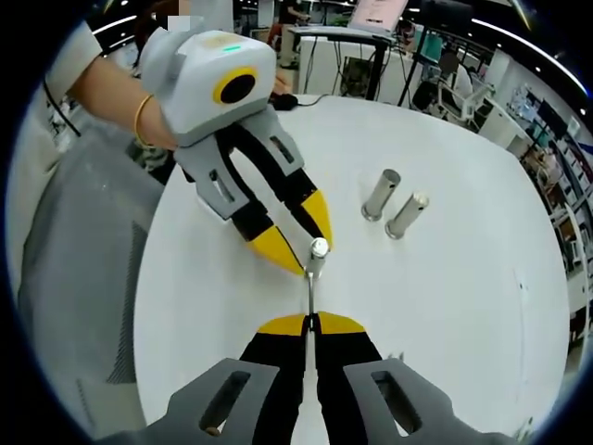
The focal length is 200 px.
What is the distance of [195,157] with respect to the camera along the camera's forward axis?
4.39 inches

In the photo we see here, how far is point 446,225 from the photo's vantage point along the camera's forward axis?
22.3 cm

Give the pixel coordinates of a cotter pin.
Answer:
(310, 292)

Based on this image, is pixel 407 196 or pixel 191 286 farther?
pixel 407 196

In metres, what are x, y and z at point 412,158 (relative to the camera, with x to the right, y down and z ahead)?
(0.183, -0.115, 0.286)

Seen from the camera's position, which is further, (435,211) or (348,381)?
(435,211)

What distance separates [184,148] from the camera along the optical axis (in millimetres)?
107

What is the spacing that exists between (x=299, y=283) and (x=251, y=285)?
0.046 metres

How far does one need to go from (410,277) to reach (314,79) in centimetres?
188.1

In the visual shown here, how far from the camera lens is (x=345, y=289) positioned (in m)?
0.178

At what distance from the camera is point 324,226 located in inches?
6.02

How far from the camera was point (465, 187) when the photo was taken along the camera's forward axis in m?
0.269

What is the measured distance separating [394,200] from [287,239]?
14.6 cm

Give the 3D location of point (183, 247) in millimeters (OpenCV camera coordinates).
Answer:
(-136, 23, 188)

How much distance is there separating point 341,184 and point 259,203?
14.1cm

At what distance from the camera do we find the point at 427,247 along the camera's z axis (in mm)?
204

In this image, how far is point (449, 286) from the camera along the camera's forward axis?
0.181 metres

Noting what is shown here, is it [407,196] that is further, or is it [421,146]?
[421,146]
